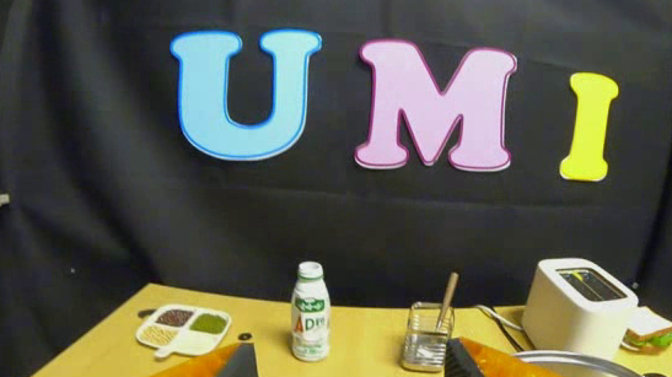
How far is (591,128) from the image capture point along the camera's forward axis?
0.806 metres

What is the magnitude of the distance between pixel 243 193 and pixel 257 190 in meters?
0.031

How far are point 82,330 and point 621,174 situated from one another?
1497mm

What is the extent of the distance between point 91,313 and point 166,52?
30.48 inches

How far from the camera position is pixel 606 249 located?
864 millimetres

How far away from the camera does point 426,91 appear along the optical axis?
80.1cm

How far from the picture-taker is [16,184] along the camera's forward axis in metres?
0.772

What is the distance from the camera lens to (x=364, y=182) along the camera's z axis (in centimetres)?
84.1

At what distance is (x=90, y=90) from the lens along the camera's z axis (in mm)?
777

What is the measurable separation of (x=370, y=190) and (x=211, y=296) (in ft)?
1.455

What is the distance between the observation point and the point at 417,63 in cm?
79.2

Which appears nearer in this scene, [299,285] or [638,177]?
[299,285]

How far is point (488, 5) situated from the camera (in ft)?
2.482

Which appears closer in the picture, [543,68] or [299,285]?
[299,285]

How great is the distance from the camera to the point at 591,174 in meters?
0.829

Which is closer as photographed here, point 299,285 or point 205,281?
point 299,285

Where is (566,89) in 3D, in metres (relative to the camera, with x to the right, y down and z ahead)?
(0.550, -0.262, 0.792)

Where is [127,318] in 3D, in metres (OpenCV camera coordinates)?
(-0.419, 0.302, 0.673)

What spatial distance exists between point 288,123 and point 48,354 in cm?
101.2

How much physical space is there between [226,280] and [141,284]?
22.9 centimetres

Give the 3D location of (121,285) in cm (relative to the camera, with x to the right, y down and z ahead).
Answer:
(-54.0, 28.4, 85.9)
